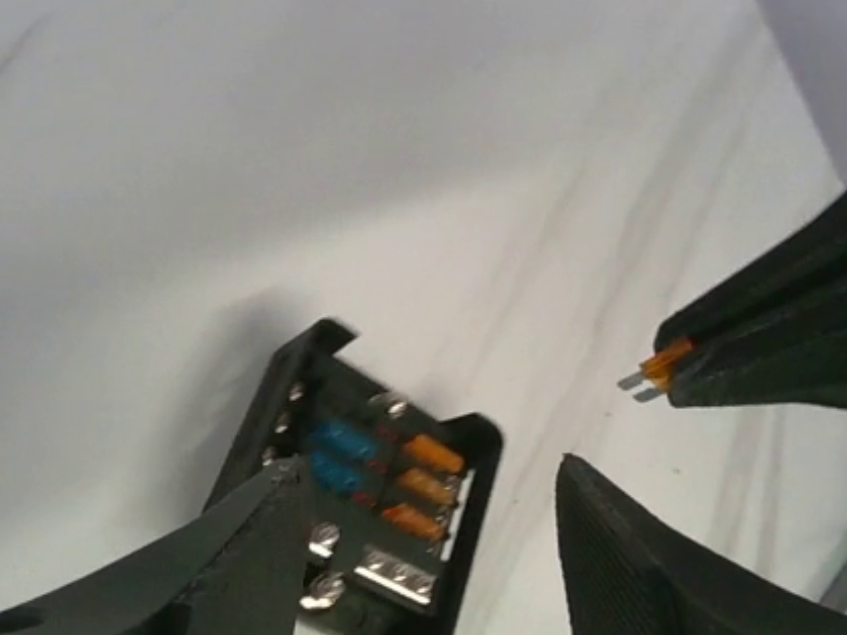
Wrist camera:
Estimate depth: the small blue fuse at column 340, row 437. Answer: 257 millimetres
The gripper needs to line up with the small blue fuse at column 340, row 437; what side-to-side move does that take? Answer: left by 24 millimetres
